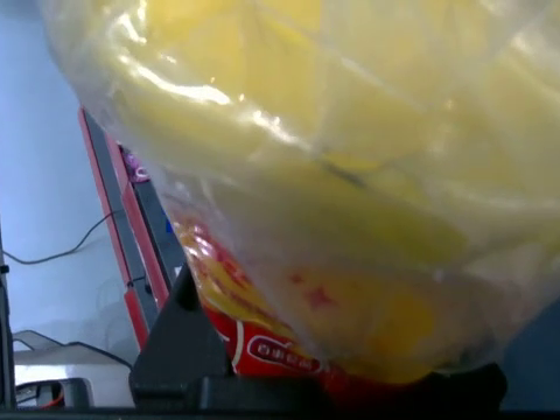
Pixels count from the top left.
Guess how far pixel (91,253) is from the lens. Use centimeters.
114.2 cm.
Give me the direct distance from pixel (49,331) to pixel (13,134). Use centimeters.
77.4 cm.
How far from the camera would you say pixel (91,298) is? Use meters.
1.070 m.
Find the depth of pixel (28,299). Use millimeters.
1047 mm.
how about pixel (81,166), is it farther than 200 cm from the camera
No.
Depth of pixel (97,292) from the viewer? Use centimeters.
108.0 cm.
